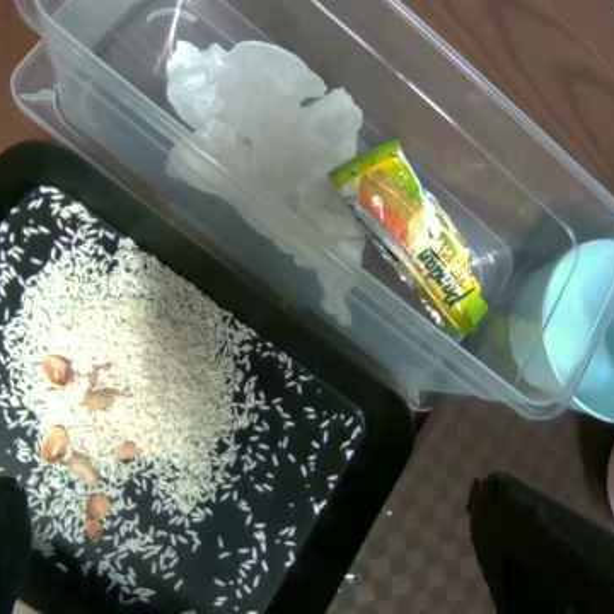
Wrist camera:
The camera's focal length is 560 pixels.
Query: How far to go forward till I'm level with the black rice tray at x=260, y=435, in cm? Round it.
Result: 19
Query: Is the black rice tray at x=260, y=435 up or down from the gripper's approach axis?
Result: down
